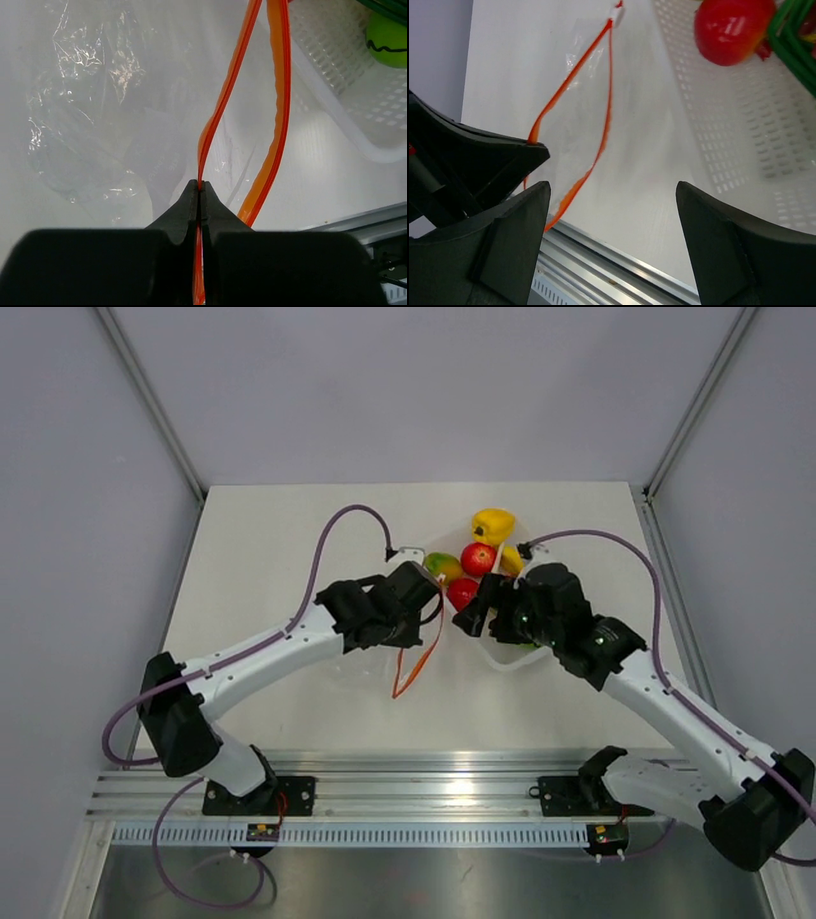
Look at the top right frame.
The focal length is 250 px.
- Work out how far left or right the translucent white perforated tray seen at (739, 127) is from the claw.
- Right: 14.8cm
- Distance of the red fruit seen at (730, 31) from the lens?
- 23.4cm
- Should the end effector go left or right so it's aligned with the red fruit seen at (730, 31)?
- Right
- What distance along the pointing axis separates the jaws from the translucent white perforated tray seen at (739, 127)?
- 12.9cm
